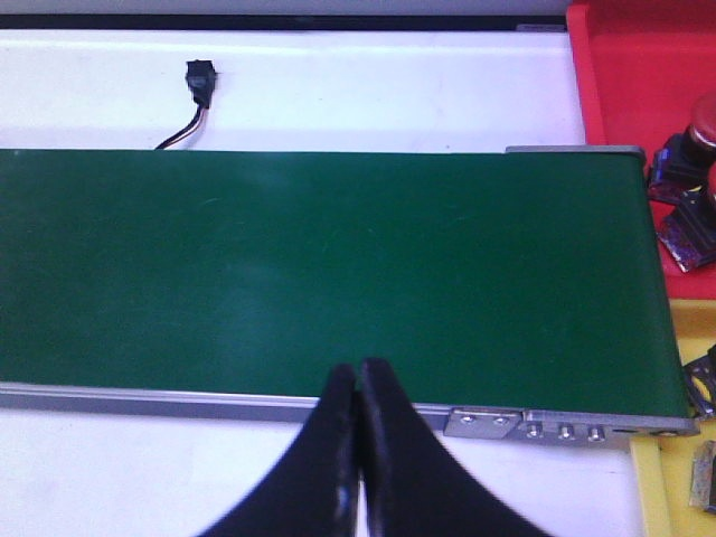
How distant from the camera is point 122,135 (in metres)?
0.430

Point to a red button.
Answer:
(704, 115)

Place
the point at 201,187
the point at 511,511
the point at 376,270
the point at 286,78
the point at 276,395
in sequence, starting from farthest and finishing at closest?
the point at 286,78, the point at 201,187, the point at 376,270, the point at 276,395, the point at 511,511

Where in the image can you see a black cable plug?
[199, 82]

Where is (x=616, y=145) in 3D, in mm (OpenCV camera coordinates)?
(142, -62, 308)

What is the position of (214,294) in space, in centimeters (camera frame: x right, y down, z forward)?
(-7.8, 2.0, 29.1)

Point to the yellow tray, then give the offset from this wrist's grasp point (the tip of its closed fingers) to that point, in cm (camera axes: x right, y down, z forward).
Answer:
(668, 497), offset (16.1, 9.5, 17.5)

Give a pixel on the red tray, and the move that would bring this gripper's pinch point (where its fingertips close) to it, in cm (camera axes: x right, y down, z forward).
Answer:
(627,67), offset (20.0, -17.5, 30.1)

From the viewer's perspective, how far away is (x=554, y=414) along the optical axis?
0.252 m

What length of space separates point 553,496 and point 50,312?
286 mm

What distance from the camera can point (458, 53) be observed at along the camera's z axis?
44.3 centimetres

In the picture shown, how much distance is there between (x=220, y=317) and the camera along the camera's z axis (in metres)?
0.285

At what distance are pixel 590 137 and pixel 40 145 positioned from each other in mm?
408

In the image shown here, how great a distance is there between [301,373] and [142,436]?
12.8 cm

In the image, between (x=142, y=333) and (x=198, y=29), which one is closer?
(x=142, y=333)

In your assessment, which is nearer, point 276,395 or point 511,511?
point 511,511

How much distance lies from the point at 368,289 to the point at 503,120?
203 mm

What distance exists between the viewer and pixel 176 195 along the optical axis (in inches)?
12.53

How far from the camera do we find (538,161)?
12.14 inches

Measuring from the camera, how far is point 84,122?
0.438 m

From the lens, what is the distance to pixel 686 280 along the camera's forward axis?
322 mm
